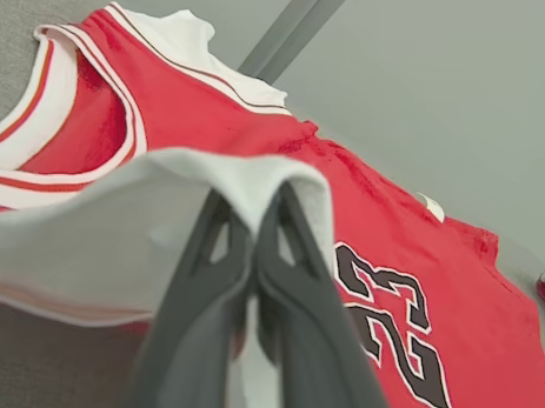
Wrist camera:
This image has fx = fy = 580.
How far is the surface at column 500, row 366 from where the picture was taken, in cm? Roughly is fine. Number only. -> 39
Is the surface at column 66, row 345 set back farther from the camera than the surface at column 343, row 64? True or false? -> False.
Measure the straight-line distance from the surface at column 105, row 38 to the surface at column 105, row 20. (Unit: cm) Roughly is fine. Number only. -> 2
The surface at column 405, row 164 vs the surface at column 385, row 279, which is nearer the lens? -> surface at column 385, row 279
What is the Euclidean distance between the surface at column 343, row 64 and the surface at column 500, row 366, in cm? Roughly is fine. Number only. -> 54
